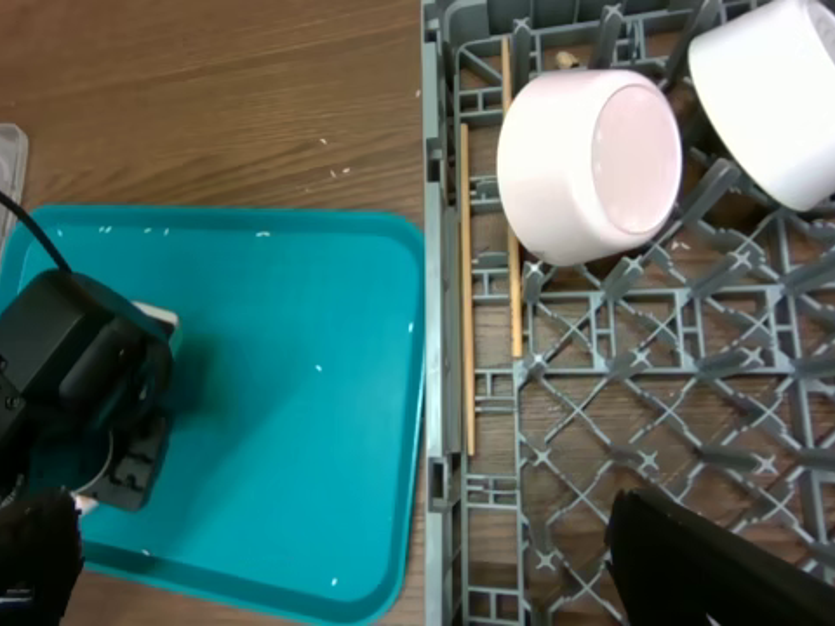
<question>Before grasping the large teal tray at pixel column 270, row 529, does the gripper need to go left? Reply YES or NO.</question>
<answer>YES</answer>
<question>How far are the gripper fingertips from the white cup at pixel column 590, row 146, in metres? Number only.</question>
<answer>0.262</answer>
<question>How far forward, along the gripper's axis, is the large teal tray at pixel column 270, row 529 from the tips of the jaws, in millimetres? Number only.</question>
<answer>246</answer>
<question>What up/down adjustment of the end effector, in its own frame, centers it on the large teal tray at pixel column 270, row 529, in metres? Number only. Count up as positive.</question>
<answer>-0.256</answer>
